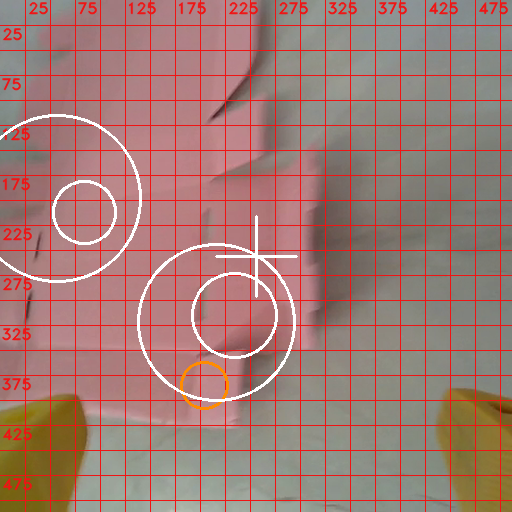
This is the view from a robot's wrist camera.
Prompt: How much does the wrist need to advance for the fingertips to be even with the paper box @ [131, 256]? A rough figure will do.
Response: 17 centimeters from the fingertips.

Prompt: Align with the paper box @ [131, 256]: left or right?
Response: I'm going with left.

